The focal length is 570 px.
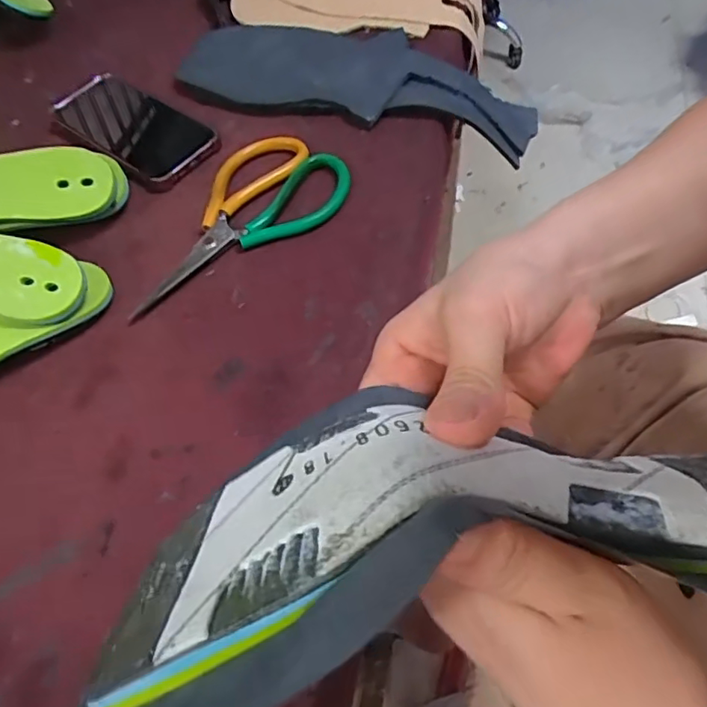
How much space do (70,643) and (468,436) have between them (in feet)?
0.810

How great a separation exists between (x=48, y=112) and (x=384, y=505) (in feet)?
1.704

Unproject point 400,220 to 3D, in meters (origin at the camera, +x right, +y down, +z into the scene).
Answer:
(0.035, -0.101, 0.432)

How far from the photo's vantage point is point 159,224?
0.446 m

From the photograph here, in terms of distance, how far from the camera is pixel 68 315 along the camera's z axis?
1.222 ft

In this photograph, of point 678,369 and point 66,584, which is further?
point 678,369

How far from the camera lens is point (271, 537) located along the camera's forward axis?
0.156 meters

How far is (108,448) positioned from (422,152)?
0.329 metres

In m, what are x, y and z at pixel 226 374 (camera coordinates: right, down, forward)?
(-0.083, 0.014, 0.370)

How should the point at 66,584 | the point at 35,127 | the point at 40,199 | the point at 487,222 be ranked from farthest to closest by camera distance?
the point at 487,222, the point at 35,127, the point at 40,199, the point at 66,584

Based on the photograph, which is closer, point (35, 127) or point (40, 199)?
point (40, 199)

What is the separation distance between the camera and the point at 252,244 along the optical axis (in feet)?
1.373

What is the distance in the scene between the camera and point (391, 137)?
0.474 meters

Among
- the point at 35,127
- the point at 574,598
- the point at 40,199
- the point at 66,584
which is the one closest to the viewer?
the point at 574,598

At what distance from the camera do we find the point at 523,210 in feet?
4.454

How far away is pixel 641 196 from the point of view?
254mm

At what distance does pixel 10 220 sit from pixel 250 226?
171 millimetres

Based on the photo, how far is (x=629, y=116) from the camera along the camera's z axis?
1.435 m

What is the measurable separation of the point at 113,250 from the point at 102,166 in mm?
63

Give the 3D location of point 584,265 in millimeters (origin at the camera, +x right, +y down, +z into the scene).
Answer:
(94, -36, 231)

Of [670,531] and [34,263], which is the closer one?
[670,531]

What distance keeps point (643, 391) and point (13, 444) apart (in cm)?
41.5

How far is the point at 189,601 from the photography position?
153 millimetres
